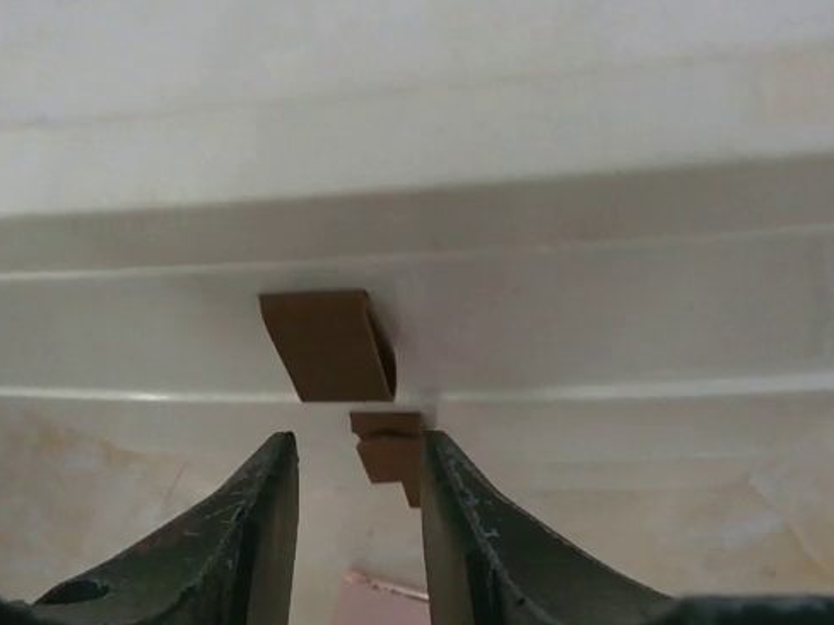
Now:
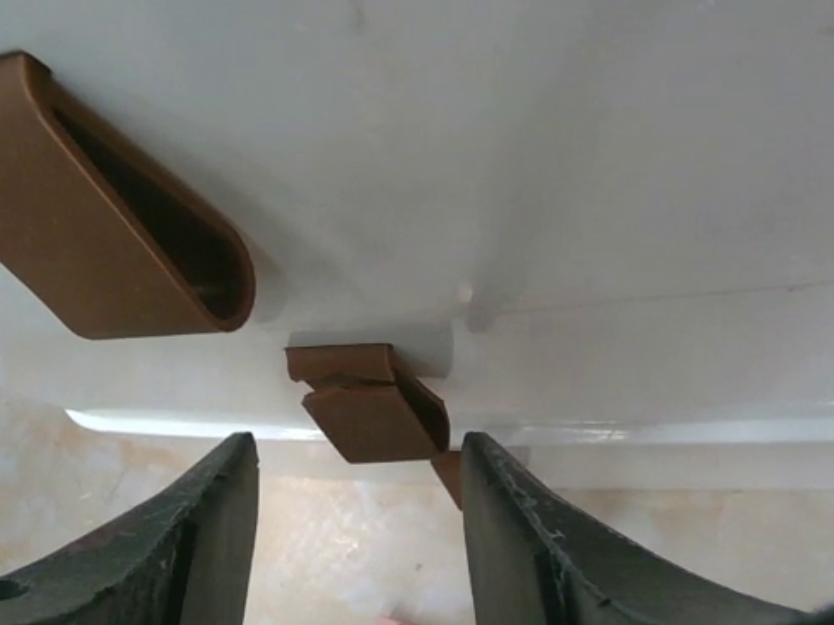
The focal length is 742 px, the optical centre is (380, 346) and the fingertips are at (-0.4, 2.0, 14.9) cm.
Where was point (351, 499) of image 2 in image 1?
[313, 479]
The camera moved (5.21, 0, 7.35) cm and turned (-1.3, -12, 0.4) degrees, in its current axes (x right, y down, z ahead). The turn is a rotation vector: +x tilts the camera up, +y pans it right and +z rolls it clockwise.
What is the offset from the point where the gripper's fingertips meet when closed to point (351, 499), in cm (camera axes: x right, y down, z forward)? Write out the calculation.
Same point in image 1: (313, 479)
Lens distortion: small
With the camera's turn undone = (313, 479) rotated by (1.3, 12, -0.4) degrees = (470, 462)
Disparity in x = 470 - 351 = 119 px
Pixels from centre = 470 - 380 = 90 px
Depth = (focal length * move right - pixels from centre * move ahead) / disparity = (742 * 5.21 - 90 * 7.35) / 119 = (3865.82 - 661.5) / 119 = 3204.32 / 119 = 26.9 cm
Right of the camera = (x - centre x) * depth / focal length = (351 - 380) * 26.9 / 742 = -1.1 cm
Down from the camera = (y - centre y) * depth / focal length = (499 - 346) * 26.9 / 742 = 5.5 cm
Offset = (right, down, depth) - fingertips = (-1.1, 5.5, 26.9) - (-0.4, 2.0, 14.9) = (-0.7, 3.5, 12.0) cm
Between the fingers? no
